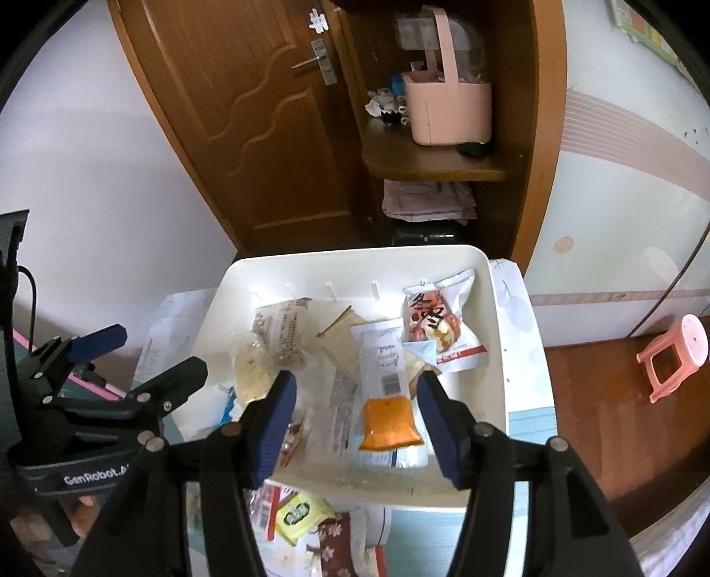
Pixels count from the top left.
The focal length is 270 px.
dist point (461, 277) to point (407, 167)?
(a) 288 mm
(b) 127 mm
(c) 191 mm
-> (a)
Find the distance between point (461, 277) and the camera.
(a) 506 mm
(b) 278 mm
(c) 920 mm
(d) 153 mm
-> (b)
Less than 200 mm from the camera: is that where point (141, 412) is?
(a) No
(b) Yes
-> (b)
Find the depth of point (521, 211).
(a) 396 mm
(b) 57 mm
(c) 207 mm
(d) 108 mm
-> (a)
